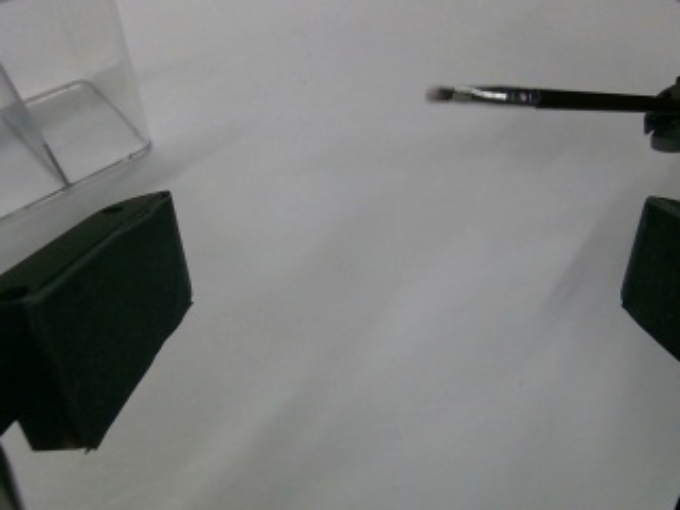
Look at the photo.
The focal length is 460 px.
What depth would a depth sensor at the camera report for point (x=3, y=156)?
Approximately 0.21 metres.
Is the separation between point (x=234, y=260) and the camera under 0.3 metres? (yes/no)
Yes.
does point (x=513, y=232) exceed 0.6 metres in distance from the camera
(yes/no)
No.
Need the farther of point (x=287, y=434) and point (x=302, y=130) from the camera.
Point (x=302, y=130) is the farther one.
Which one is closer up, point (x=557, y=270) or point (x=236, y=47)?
It looks like point (x=557, y=270) is nearer.
